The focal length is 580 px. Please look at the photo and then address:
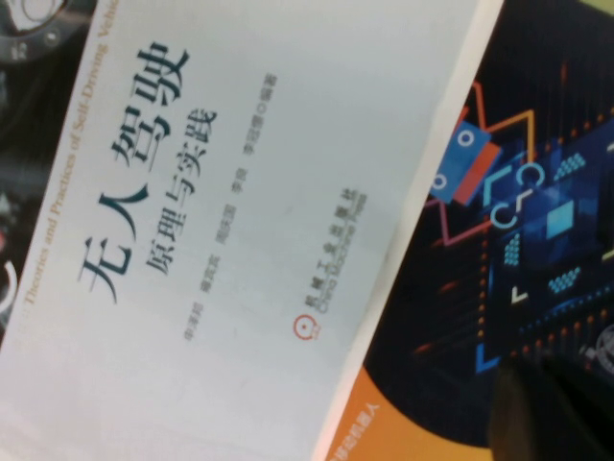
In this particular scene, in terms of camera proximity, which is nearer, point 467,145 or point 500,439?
point 500,439

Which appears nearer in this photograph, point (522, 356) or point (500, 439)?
point (500, 439)

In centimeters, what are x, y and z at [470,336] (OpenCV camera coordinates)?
(4.3, 2.4, 15.2)

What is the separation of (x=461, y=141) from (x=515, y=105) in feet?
0.051

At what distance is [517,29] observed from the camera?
14.8 centimetres

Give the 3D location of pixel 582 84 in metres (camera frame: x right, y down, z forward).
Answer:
(0.068, -0.039, 0.143)

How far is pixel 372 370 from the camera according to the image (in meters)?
0.160

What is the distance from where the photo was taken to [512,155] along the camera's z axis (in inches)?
5.85

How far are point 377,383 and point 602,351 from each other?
5.6 centimetres

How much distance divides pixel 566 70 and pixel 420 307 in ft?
0.228

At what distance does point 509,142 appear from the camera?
0.149 m

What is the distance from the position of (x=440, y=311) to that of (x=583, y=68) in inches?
2.74

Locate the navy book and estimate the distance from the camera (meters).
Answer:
[518,241], 0.148 meters

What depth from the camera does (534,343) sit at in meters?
0.147

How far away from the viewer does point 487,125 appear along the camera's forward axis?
15.1cm

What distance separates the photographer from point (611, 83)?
14.1cm

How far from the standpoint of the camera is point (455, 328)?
15.3 cm
